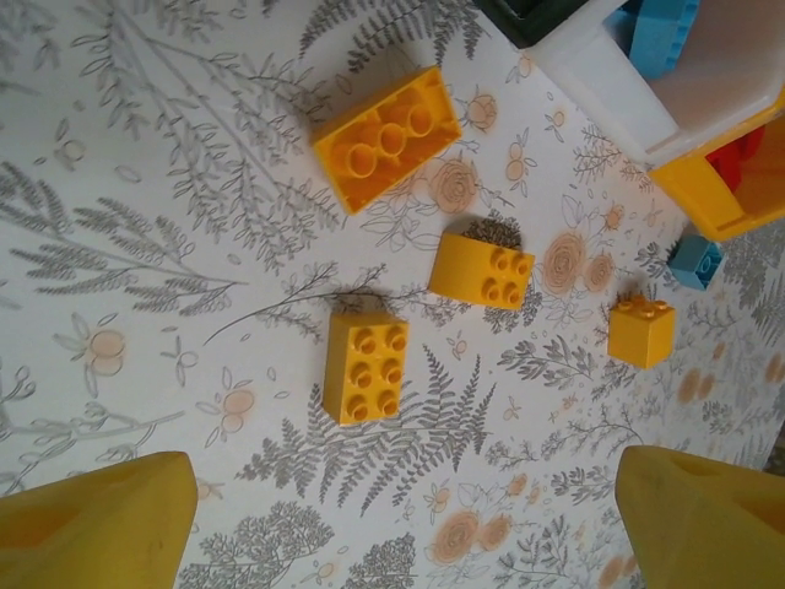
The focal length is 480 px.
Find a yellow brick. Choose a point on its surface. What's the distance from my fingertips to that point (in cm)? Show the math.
Where the fingertips would meet: at (405, 470), depth: about 9.4 cm
Yellow brick: at (364, 366), depth: about 21.5 cm
Forward = object depth - fingertip depth = 21.5 - 9.4 = 12.1 cm
Right of the fingertips: about -1.6 cm
Down from the fingertips: about -0.2 cm
Distance = sqrt(forward^2 + right^2 + down^2) = sqrt(12.1^2 + (-1.6)^2 + (-0.2)^2) = 12.2 cm
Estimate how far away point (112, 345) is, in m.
0.17
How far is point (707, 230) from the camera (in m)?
0.34
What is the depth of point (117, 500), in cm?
7.2
